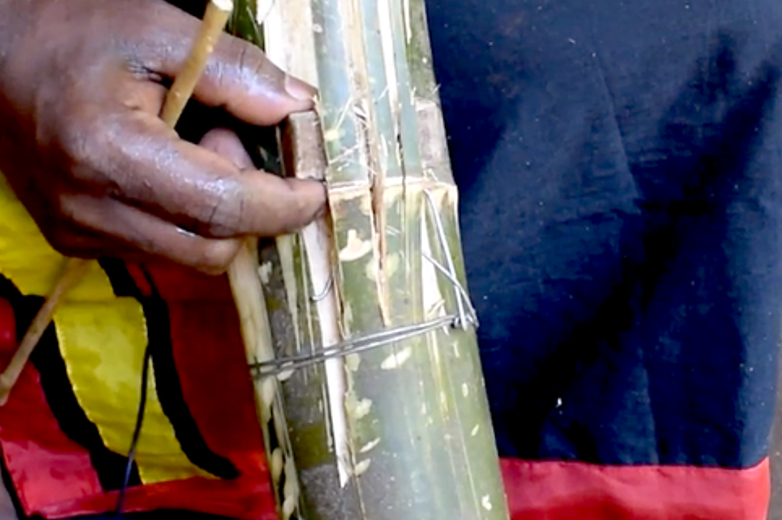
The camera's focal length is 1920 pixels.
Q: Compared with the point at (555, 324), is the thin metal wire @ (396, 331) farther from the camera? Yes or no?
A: no
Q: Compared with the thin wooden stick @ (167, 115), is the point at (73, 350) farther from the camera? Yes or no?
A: yes
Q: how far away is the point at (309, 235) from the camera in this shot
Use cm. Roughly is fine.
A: 79 cm or so.
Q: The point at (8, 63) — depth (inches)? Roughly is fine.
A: It's roughly 31 in from the lens.
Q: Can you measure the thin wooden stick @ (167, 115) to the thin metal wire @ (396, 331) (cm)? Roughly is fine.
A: It comes to 13 cm.
